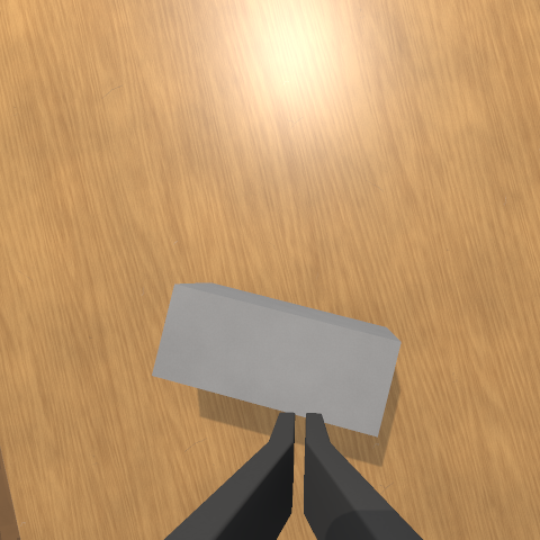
**How big is the sideways gap from the hand to the block, and which way?**
1.2 centimetres left

**How far would the fingers have to move in a straight line to touch the spot at column 28, row 377?**
24.4 centimetres

**How far forward until the jaws are level with the block?**
8.5 centimetres

**How far across, left or right, is the spot at column 83, row 16 from the jaws?**
14.6 centimetres left

